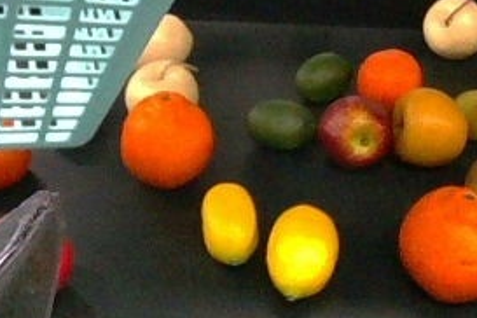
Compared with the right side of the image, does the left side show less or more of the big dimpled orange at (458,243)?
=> Less
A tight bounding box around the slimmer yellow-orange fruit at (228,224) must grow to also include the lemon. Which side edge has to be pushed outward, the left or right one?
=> Right
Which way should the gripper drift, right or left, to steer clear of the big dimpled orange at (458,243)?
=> Left
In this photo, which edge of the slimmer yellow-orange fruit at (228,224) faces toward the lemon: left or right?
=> Right
